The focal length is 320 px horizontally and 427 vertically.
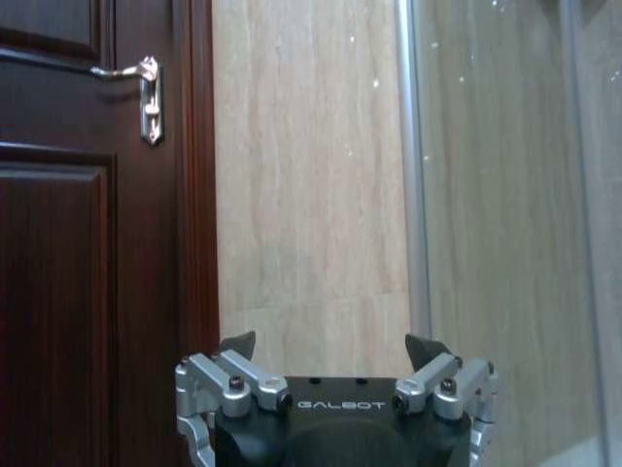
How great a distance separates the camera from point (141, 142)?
711mm

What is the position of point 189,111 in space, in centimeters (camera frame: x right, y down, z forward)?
(-25.7, -19.1, 65.0)

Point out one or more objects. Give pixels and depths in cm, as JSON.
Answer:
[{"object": "metal handle", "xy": [145, 92], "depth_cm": 71.1}]

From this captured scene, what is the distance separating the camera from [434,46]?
0.967 m

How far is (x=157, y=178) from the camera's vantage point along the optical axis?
0.719 meters

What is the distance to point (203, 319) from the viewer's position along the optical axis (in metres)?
0.630

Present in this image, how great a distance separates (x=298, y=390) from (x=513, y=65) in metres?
1.351

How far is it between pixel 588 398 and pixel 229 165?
141.6cm

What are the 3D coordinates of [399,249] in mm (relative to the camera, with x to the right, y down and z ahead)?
(233, 28, 860)

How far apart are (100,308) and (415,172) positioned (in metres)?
0.792

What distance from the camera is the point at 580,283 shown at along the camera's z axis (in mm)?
1218

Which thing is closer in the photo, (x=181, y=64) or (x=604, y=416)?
(x=181, y=64)

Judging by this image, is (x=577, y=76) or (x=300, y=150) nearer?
(x=300, y=150)

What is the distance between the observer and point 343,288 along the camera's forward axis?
0.779 meters

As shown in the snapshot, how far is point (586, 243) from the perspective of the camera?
1.227 meters

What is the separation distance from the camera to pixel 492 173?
3.447 ft

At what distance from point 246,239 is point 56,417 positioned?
0.455 metres
